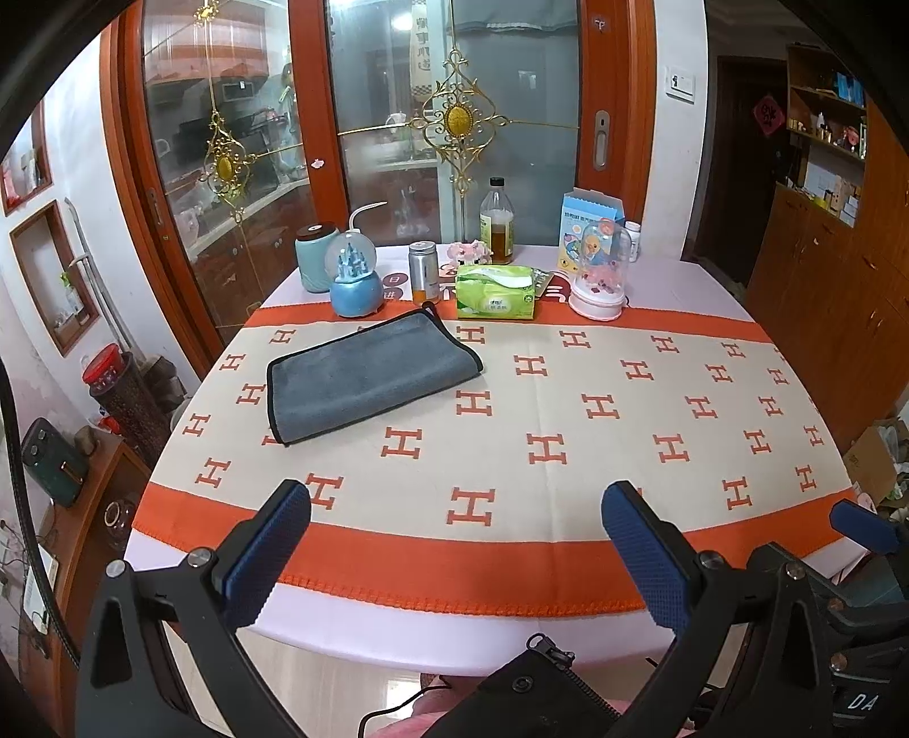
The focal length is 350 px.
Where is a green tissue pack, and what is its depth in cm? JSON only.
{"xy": [496, 292], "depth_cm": 56.2}
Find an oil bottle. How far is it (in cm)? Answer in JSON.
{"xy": [496, 225], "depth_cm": 69.4}
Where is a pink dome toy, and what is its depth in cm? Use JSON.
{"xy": [599, 273], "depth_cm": 55.3}
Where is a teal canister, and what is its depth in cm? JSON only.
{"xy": [313, 255], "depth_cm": 64.9}
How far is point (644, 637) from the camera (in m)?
0.233
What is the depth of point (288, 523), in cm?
9.4
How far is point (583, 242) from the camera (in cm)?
54.7
